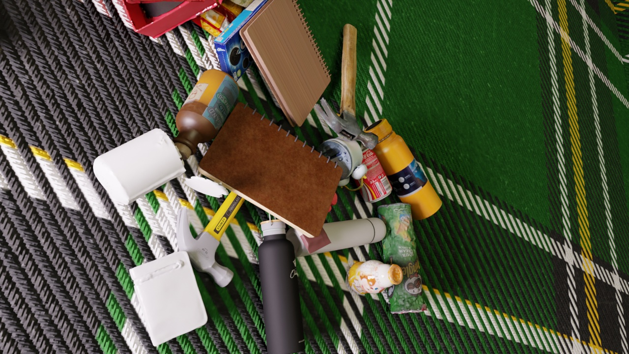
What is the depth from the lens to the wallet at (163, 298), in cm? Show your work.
Edges: (156, 259), (181, 335)
Actual size parallel to the image plane ≈ 11.4 cm
Apparent size = √((181 - 156)² + (335 - 259)²) = 80 px
Focal length ≈ 450 px
Depth = focal length × actual size / apparent size = 450 × 11.4 / 80 = 64.1 cm
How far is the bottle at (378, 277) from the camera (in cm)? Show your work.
Edges: (346, 279), (402, 273)
Actual size parallel to the image plane ≈ 10.6 cm
Apparent size = √((402 - 346)² + (279 - 273)²) = 56 px
Depth = focal length × actual size / apparent size = 450 × 10.6 / 56 = 85.2 cm
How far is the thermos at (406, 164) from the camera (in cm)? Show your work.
Edges: (373, 122), (429, 217)
Actual size parallel to the image plane ≈ 24.4 cm
Apparent size = √((429 - 373)² + (217 - 122)²) = 110 px
Depth = focal length × actual size / apparent size = 450 × 24.4 / 110 = 99.8 cm
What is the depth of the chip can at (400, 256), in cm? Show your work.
Edges: (388, 204), (406, 313)
Actual size parallel to the image plane ≈ 22.7 cm
Apparent size = √((406 - 388)² + (313 - 204)²) = 110 px
Depth = focal length × actual size / apparent size = 450 × 22.7 / 110 = 92.9 cm
